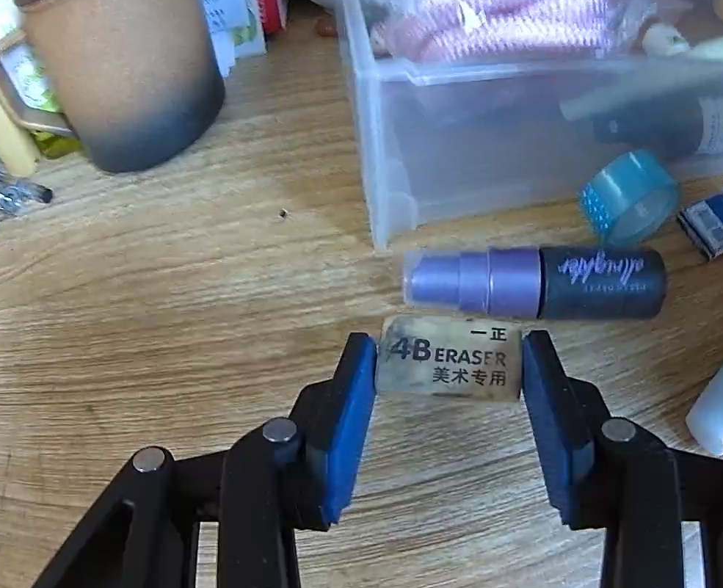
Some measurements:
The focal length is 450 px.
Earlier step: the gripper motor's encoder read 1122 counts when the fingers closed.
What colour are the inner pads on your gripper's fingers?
The inner pads on my gripper's fingers are blue.
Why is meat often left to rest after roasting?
So it keeps more of its juices
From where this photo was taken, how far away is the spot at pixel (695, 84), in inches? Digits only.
4.5
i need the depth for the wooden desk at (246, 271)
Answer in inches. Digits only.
6.8
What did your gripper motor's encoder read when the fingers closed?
The encoder read 1122 counts when the fingers closed.
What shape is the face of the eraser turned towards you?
Roughly rectangular, with rounded corners
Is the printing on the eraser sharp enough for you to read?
Yes, it's clearly legible
